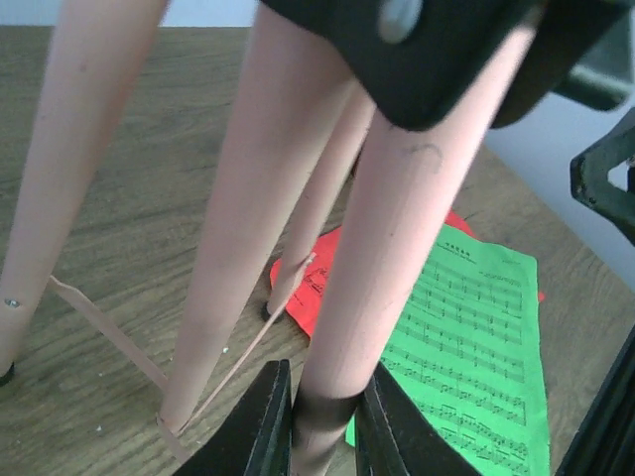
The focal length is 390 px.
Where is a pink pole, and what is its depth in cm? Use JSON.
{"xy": [411, 174], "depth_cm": 4.8}
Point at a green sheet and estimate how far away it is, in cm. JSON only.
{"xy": [461, 352], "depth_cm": 39.5}
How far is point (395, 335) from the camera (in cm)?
37.6
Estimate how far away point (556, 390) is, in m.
0.42
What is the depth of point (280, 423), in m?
0.07
